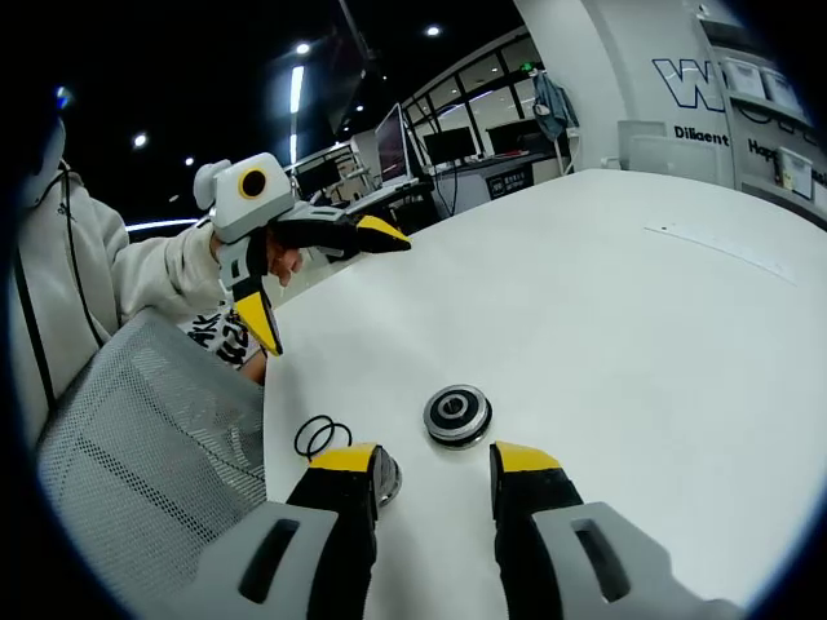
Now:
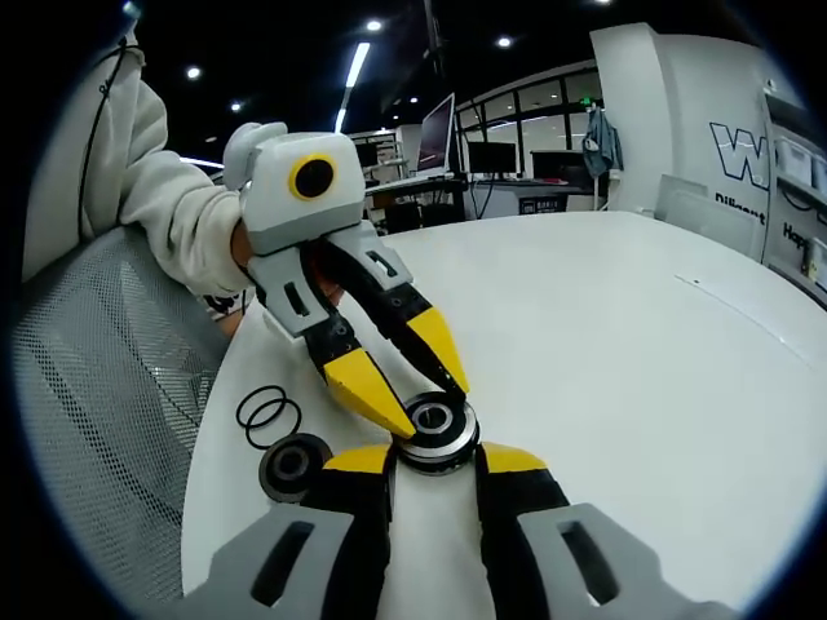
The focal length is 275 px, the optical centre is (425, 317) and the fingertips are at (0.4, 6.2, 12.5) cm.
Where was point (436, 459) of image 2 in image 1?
[459, 436]
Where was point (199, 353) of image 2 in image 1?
[230, 404]
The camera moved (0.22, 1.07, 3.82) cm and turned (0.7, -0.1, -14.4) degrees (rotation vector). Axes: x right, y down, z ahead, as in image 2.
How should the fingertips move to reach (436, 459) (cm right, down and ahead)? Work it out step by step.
Same point in image 1: (459, 436)
Lens distortion: too large to triangulate
Depth by eye ~ 10.8 cm
Right of the camera ~ 0.5 cm
Down from the camera ~ 6.2 cm
From the fingertips = (right, down, depth) - fingertips = (0.5, 6.2, 10.8) - (0.4, 6.2, 12.5) = (0.1, 0.0, -1.7) cm
Between the fingers? yes
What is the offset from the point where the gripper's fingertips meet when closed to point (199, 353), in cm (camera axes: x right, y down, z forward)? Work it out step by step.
Same point in image 1: (230, 404)
Lens distortion: too large to triangulate
Depth by eye ~ 21.0 cm
Right of the camera ~ -23.3 cm
Down from the camera ~ 3.7 cm
From the fingertips = (right, down, depth) - fingertips = (-23.3, 3.7, 21.0) - (0.4, 6.2, 12.5) = (-23.7, -2.5, 8.5) cm
Between the fingers? no
